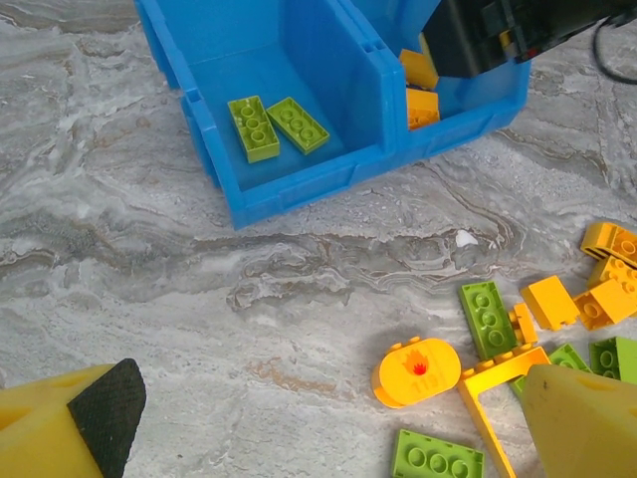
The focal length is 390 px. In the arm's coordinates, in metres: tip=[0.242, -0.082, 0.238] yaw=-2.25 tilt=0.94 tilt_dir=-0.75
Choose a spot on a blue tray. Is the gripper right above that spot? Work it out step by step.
Blue tray: pixel (325, 54)
Where the gripper would land: (301, 426)
Error right in the picture: about 0.013 m
Error up in the picture: about 0.307 m
Picture right, in the arm's axes = (cos(yaw), sin(yaw)) = (cos(-2.25), sin(-2.25)) = (-0.628, -0.778)
Picture up, in the arm's axes = (-sin(yaw), cos(yaw)) = (0.778, -0.628)
Move = error right * picture right + error up * picture up = 0.013 * (-0.628, -0.778) + 0.307 * (0.778, -0.628) = (0.231, -0.203) m
Goal = tip + move = (0.242, -0.082) + (0.231, -0.203) = (0.473, -0.285) m
Distance to move = sqrt(0.231^2 + (-0.203)^2) = 0.308 m
Lined up (within 0.02 m)? 0.308 >= 0.02, so no
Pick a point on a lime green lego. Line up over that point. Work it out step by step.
Lime green lego: pixel (297, 124)
Where the gripper would land: (301, 426)
Error right in the picture: about -0.012 m
Error up in the picture: about 0.277 m
Picture right, in the arm's axes = (cos(yaw), sin(yaw)) = (cos(-2.25), sin(-2.25)) = (-0.628, -0.778)
Picture up, in the arm's axes = (-sin(yaw), cos(yaw)) = (0.778, -0.628)
Move = error right * picture right + error up * picture up = -0.012 * (-0.628, -0.778) + 0.277 * (0.778, -0.628) = (0.223, -0.165) m
Goal = tip + move = (0.242, -0.082) + (0.223, -0.165) = (0.465, -0.247) m
Distance to move = sqrt(0.223^2 + (-0.165)^2) = 0.277 m
Already lined up (within 0.02 m)? 0.277 >= 0.02, so no
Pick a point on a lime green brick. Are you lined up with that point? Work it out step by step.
Lime green brick: pixel (613, 356)
Where the gripper would land: (301, 426)
Error right in the picture: about 0.251 m
Error up in the picture: about 0.051 m
Picture right, in the arm's axes = (cos(yaw), sin(yaw)) = (cos(-2.25), sin(-2.25)) = (-0.628, -0.778)
Picture up, in the arm's axes = (-sin(yaw), cos(yaw)) = (0.778, -0.628)
Move = error right * picture right + error up * picture up = 0.251 * (-0.628, -0.778) + 0.051 * (0.778, -0.628) = (-0.118, -0.227) m
Goal = tip + move = (0.242, -0.082) + (-0.118, -0.227) = (0.124, -0.309) m
Distance to move = sqrt((-0.118)^2 + (-0.227)^2) = 0.256 m
Lined up (within 0.02 m)? 0.256 >= 0.02, so no
